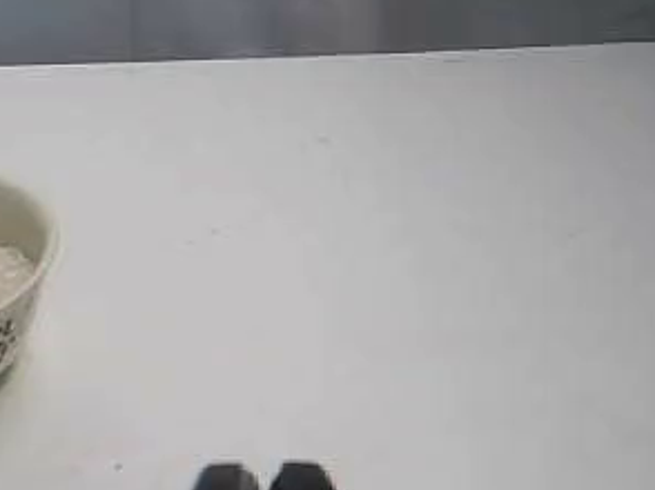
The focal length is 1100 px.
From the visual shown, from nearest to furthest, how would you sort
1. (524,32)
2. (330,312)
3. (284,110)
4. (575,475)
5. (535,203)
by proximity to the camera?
(575,475) < (330,312) < (535,203) < (284,110) < (524,32)

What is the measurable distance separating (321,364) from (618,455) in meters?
0.112

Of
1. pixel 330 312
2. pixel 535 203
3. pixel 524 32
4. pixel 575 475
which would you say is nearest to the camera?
pixel 575 475

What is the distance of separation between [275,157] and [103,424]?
0.713 feet

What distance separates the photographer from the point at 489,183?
1.790 feet

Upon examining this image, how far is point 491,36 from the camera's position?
2.907 feet

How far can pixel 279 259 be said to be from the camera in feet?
1.595

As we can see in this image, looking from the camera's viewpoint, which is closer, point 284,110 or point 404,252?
point 404,252

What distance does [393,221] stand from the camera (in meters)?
0.516

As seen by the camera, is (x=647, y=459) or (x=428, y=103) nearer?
(x=647, y=459)

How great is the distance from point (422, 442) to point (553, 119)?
27.5cm

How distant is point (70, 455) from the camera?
1.231ft

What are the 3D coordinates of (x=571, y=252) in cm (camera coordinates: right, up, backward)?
(10.7, -0.4, -49.4)

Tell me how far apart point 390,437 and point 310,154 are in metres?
0.219

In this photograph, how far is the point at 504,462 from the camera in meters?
0.379

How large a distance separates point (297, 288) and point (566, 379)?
11.7 centimetres

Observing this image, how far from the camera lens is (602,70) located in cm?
66.3

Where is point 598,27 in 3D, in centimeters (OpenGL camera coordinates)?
(21.2, 17.0, -89.8)

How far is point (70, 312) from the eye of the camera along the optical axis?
17.59 inches

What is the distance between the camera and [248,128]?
59.9 centimetres

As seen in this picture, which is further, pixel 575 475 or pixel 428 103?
pixel 428 103

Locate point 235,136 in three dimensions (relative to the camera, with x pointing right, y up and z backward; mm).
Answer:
(-50, 58, -588)

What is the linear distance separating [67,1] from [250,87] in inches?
10.61
